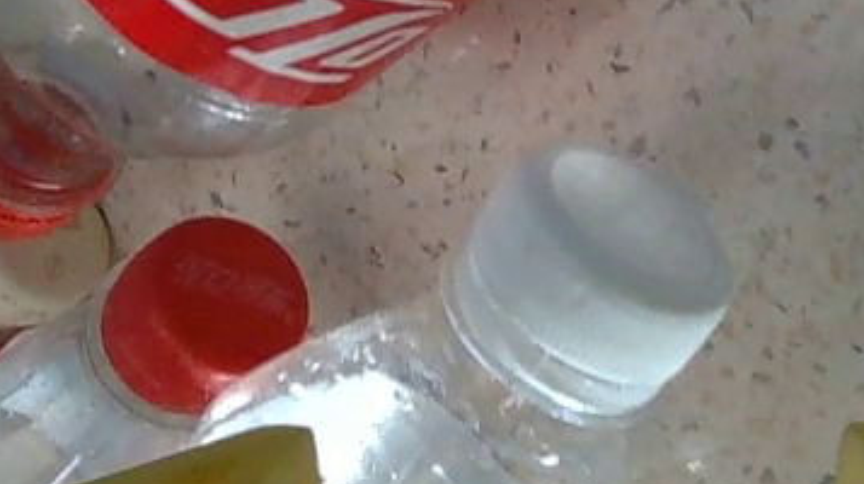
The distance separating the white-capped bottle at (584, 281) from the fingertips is 1.0 in.
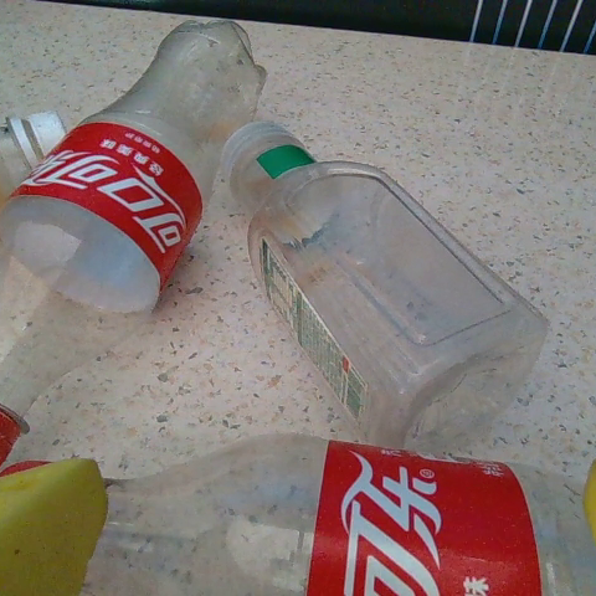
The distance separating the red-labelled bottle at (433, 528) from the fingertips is 0.9 in.
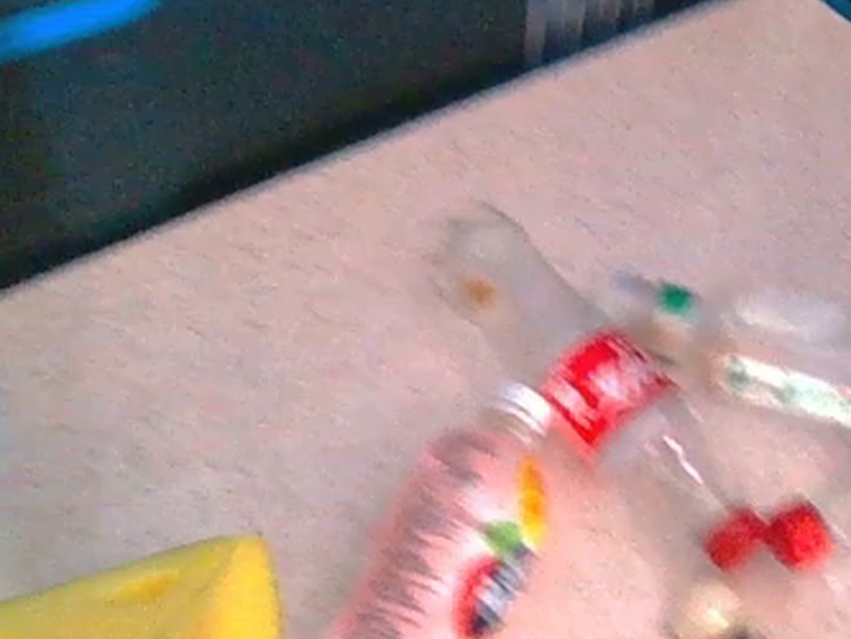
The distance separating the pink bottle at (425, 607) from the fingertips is 13.6 in.
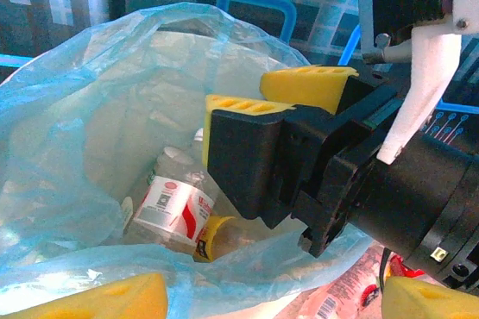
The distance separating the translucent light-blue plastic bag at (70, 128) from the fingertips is 8.7 in.
